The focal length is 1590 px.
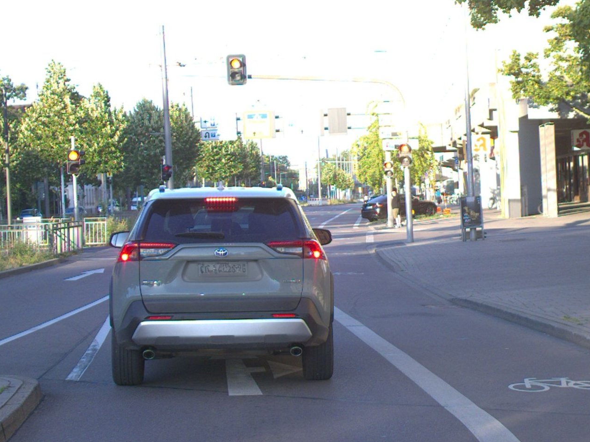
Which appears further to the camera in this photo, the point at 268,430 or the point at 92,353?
the point at 92,353

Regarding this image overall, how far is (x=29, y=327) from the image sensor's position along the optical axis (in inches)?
797

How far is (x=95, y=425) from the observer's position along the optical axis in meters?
11.1

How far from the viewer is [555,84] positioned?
216 ft

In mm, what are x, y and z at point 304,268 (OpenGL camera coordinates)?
(75, -371, -12408)

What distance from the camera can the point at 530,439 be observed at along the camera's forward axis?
10.0m

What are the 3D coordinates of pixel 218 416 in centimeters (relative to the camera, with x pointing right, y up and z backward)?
(-54, -139, -1139)

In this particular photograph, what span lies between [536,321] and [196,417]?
8.40 metres

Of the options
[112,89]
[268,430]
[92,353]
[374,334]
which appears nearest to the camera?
[268,430]

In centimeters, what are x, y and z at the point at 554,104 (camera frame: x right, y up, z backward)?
(1131, 504, -6908)

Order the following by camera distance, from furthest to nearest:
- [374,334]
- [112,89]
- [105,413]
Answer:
[112,89], [374,334], [105,413]

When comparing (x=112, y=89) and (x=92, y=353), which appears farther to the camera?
(x=112, y=89)

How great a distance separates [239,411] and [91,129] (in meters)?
47.9

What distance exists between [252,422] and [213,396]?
5.23 feet

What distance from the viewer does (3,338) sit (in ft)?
61.7

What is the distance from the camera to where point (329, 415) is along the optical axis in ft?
37.4

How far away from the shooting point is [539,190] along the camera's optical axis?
74.7 metres

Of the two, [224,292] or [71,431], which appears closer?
[71,431]

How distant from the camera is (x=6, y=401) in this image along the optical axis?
11.5m

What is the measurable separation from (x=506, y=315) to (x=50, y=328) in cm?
588

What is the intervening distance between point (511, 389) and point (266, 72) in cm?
3733

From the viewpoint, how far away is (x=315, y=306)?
12427mm

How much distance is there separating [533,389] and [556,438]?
260 cm
